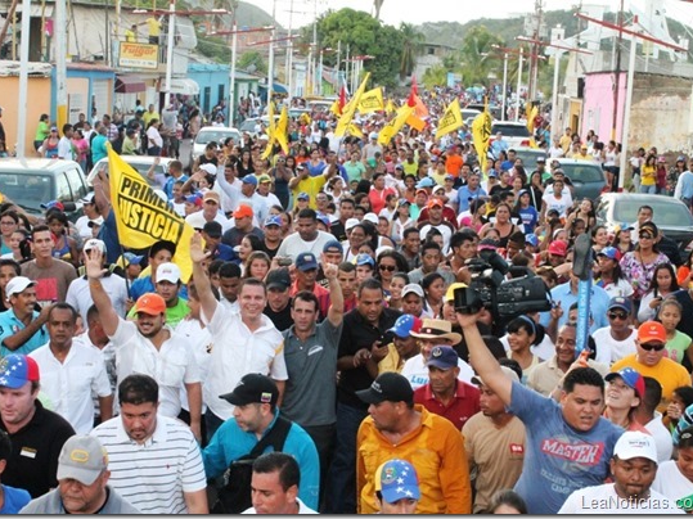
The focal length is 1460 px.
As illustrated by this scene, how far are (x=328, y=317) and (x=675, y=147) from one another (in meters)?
39.8

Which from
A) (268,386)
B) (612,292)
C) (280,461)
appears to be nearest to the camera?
(280,461)

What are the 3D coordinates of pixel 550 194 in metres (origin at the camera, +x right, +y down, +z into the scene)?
(3.28, -1.04, 23.42)

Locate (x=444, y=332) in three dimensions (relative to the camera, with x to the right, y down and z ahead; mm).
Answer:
(628, 467, 9357)

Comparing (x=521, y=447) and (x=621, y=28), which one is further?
(x=621, y=28)

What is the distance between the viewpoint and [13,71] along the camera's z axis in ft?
127

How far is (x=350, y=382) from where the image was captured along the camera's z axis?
10.4 meters

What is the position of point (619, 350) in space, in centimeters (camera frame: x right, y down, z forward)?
(213, 71, 1140)

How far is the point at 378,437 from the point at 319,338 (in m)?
2.25

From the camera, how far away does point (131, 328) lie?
30.7ft

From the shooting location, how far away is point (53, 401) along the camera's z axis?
9087 millimetres

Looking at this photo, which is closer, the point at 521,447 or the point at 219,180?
the point at 521,447

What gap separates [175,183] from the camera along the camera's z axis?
2062cm

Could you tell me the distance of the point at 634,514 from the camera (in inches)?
259

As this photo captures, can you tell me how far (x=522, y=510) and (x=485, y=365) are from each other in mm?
830

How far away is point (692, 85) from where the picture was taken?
1876 inches

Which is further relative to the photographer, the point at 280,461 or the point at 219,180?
the point at 219,180

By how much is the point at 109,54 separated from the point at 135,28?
6.05m

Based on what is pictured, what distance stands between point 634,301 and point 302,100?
6439 cm

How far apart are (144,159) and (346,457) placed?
15.7m

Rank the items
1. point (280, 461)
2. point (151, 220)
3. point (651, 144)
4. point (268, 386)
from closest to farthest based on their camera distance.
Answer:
point (280, 461), point (268, 386), point (151, 220), point (651, 144)

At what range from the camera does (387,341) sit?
1046 cm

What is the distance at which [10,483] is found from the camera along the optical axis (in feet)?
25.3
